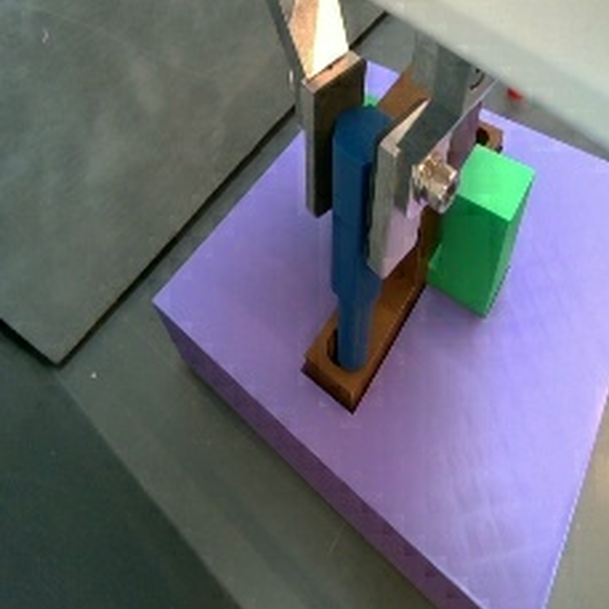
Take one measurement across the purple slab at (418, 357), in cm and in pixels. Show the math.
True span ≈ 23.8 cm
Opposite edges: (168, 283), (599, 411)
Span in the image = √((599 - 168)² + (411 - 283)²) = 450 px
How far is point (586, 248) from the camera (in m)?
0.239
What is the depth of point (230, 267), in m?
0.255
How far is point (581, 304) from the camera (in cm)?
22.2
